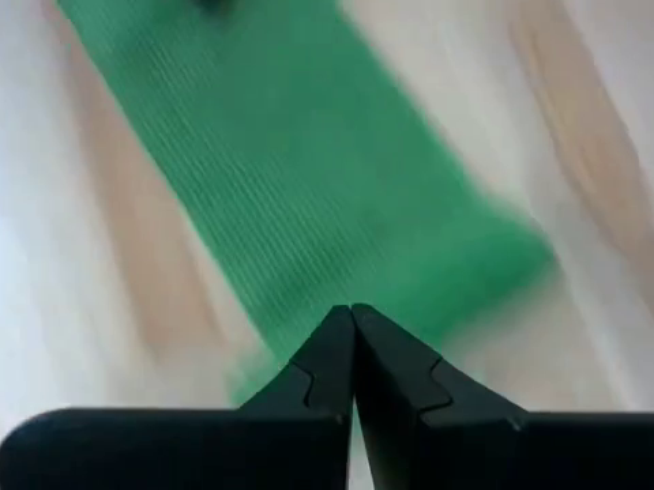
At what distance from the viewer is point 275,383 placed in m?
0.066

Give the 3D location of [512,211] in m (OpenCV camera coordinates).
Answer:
(0.071, -0.013, 0.171)

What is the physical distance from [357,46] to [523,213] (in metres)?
0.094

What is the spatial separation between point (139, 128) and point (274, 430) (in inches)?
6.86

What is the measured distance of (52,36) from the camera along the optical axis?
18.6 cm

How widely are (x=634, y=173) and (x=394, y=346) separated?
0.146 metres

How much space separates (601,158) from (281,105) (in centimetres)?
12.6

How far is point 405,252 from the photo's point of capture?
17.0cm

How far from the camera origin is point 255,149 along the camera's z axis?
17.7 cm

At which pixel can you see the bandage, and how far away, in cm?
(311,177), 17.5 cm

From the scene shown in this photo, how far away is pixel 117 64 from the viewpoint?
0.183m

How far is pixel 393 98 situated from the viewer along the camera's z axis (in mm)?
177

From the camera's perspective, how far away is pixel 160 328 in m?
0.169

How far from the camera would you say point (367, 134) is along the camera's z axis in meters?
0.176

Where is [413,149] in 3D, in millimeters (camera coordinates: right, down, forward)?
(34, -38, 175)
